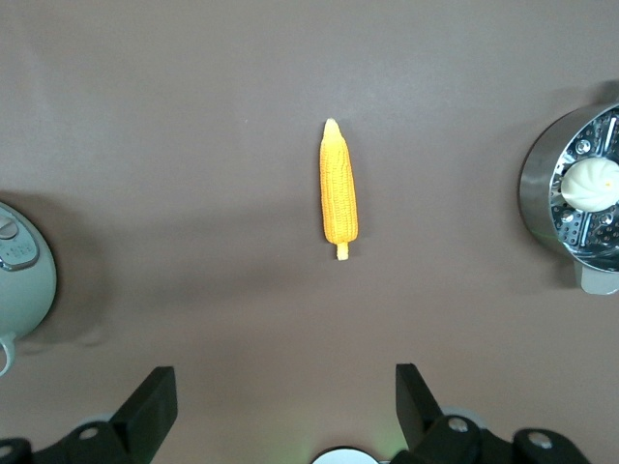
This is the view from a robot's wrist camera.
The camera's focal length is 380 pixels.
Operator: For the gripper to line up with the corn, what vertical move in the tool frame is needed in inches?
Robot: up 2.6 inches
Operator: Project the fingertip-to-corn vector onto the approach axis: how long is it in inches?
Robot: approximately 15.3 inches
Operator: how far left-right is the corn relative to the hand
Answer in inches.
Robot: right 2.1 inches
